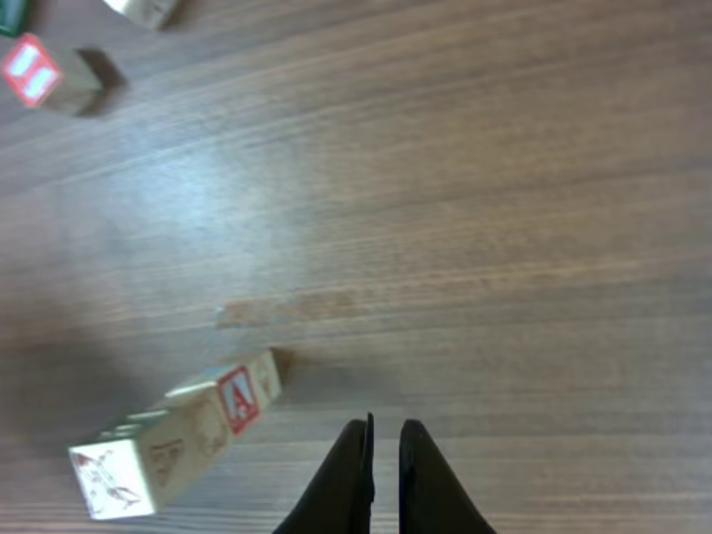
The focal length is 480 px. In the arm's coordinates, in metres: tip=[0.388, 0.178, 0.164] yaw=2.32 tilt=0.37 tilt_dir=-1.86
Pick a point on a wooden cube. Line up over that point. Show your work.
Wooden cube: at (49, 74)
Where the gripper would land: (448, 294)
Gap right in the image ~ -0.221 m
Gap up in the image ~ 0.119 m
Image right, in the arm's axes = (cos(yaw), sin(yaw)) = (cos(2.32), sin(2.32)) = (-0.681, 0.732)
Image up, in the arm's axes = (-sin(yaw), cos(yaw)) = (-0.732, -0.681)
Move = gap right * image right + gap up * image up = -0.221 * (-0.681, 0.732) + 0.119 * (-0.732, -0.681) = (0.063, -0.243) m
New position = tip + move = (0.388, 0.178) + (0.063, -0.243) = (0.451, -0.065) m
Length of the move = sqrt(0.063**2 + (-0.243)**2) = 0.251 m
Lined up to begin with (within 0.02 m)? 0.251 >= 0.02, so no
